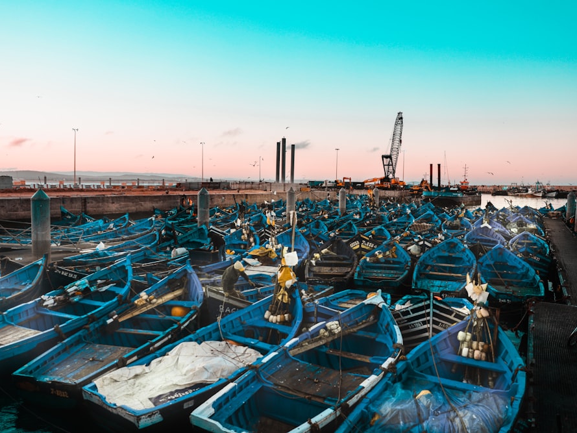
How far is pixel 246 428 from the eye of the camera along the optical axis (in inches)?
314

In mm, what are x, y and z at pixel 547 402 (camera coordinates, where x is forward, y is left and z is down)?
(8947, -5895, 4245)

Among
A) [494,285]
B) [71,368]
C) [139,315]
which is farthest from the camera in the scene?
[494,285]

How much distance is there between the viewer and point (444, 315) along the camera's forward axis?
13.3 meters

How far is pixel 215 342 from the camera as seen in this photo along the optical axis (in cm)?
1077

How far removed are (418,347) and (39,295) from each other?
46.9ft

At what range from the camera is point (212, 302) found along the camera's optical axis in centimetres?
1551

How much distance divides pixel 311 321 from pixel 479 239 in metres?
19.6

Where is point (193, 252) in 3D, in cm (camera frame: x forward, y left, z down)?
(2676, 660, 252)

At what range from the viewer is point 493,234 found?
1085 inches

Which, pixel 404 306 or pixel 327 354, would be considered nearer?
pixel 327 354

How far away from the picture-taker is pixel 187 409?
836 centimetres

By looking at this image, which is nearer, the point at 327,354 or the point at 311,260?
the point at 327,354

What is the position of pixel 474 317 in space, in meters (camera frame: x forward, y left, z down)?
(10.20, -4.85, 2.64)

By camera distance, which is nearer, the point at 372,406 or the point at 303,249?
the point at 372,406

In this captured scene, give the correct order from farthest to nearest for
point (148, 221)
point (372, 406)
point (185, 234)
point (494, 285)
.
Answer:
point (148, 221), point (185, 234), point (494, 285), point (372, 406)

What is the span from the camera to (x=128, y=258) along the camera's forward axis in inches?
666

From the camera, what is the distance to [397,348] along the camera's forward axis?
32.2 feet

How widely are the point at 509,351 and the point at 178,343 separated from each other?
8473 millimetres

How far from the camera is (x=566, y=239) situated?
3294 centimetres

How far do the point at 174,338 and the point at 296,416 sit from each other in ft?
16.1

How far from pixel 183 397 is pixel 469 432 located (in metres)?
5.72

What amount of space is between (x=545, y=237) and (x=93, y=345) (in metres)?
33.8
